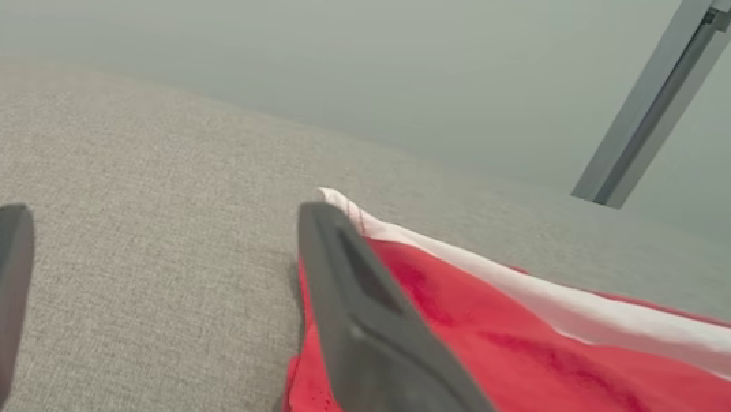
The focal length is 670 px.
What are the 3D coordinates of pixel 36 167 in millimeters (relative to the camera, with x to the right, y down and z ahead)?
(-174, -20, 330)

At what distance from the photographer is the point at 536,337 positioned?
0.280m

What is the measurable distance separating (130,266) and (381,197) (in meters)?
0.179

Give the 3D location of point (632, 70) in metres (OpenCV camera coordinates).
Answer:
(0.270, -0.143, 0.782)

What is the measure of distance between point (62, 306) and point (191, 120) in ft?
0.715

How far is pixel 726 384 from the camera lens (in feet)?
1.006

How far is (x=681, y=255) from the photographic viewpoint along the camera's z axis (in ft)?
1.619

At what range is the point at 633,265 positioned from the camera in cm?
45.1

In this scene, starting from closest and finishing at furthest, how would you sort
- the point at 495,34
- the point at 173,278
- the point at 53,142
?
1. the point at 173,278
2. the point at 53,142
3. the point at 495,34

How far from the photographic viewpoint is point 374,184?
43.5 centimetres

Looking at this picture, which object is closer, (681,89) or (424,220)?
(424,220)

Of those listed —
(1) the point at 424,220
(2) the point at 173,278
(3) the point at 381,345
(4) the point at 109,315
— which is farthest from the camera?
(1) the point at 424,220

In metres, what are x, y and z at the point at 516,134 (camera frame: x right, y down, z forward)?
(0.160, -0.081, 0.807)

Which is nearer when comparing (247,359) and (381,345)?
(381,345)

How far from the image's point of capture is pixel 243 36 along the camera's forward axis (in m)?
0.732

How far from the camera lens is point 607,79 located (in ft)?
2.574

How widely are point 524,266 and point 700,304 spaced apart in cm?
10.5

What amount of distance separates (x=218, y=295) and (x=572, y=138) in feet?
1.987

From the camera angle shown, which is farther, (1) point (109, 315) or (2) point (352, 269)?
(1) point (109, 315)

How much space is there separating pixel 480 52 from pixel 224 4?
0.913 ft

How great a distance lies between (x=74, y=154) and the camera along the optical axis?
352 mm

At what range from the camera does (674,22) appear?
2.506ft

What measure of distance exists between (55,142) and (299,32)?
42.1 centimetres
